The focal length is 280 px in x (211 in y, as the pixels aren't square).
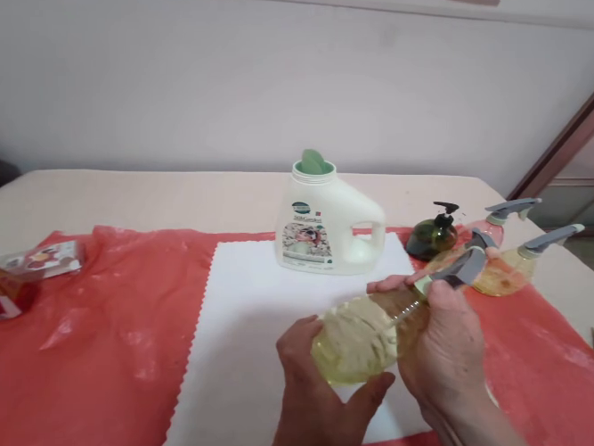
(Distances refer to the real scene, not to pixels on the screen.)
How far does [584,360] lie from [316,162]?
0.54 meters

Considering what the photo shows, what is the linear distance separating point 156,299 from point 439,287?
42.0 cm

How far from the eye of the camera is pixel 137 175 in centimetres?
67.5

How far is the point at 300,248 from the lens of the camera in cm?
46.0

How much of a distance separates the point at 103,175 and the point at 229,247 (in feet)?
1.28

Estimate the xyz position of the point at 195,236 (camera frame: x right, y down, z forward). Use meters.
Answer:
(-0.197, 0.034, 0.587)

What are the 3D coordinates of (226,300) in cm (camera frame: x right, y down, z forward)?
(-10.8, 16.1, 47.1)

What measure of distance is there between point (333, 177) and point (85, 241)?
48.8cm

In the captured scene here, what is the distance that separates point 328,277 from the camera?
20.08 inches

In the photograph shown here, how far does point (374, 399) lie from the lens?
0.23 metres

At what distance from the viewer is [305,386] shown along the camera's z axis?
0.23 metres

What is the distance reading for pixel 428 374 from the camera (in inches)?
8.29

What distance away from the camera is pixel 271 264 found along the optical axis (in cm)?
53.1

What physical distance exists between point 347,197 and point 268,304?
25.9cm

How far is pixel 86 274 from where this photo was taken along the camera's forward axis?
504 mm

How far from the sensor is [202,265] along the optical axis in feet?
1.73

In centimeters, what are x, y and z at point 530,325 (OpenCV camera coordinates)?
(37.1, 21.7, 42.6)
